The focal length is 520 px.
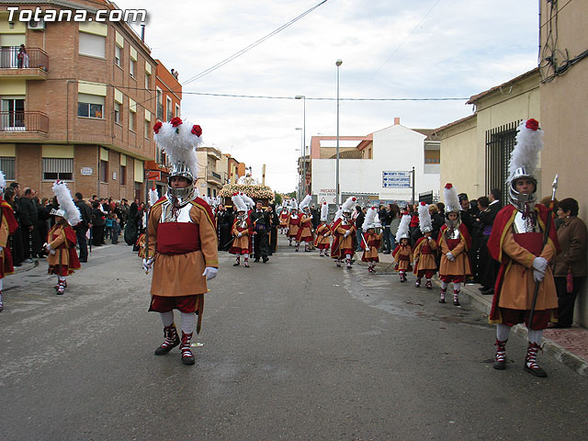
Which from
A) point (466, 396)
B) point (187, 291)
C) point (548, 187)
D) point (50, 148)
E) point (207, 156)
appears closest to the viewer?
point (466, 396)

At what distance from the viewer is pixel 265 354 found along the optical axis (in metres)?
5.64

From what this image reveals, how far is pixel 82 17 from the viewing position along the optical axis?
26.7 m

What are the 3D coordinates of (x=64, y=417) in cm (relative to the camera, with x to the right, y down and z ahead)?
(-170, 146, 388)

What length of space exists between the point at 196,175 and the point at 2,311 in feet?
13.9

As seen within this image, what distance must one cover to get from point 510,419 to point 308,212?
1882 cm

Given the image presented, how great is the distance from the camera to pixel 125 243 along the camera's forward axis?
70.0ft

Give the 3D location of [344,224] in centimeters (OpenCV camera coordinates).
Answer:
(143, 12, 1470)

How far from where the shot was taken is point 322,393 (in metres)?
4.45

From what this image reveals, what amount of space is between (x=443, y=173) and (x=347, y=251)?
6398 mm

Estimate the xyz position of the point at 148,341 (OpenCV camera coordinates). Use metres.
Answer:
(-1.71, 1.42, 6.14)

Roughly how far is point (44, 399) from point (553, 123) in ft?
24.2

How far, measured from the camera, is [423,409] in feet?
13.6

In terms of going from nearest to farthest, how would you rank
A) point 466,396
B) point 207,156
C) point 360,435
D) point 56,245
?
point 360,435
point 466,396
point 56,245
point 207,156

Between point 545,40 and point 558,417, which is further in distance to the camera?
point 545,40

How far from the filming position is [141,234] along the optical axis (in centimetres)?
1452

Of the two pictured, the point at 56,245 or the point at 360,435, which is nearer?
the point at 360,435

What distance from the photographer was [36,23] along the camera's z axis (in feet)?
87.5

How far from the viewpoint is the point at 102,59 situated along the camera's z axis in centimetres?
2788

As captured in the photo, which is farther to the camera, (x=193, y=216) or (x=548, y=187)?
(x=548, y=187)

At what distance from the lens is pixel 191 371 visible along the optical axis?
198 inches

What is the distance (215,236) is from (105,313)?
321 cm

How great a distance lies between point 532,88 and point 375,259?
551cm
